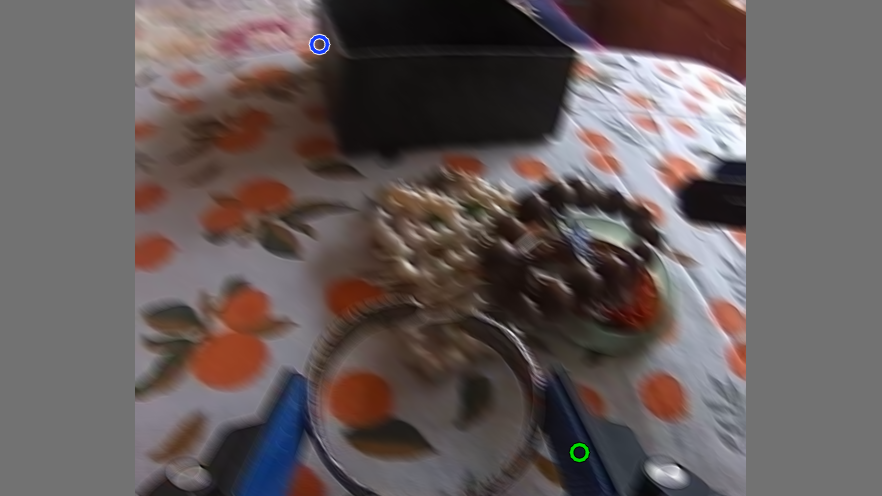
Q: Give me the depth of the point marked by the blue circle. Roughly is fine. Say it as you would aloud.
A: twenty-nine centimetres
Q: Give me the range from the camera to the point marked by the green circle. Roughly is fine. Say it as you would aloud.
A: eight centimetres
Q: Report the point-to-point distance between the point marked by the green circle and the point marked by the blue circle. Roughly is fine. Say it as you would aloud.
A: twenty-eight centimetres
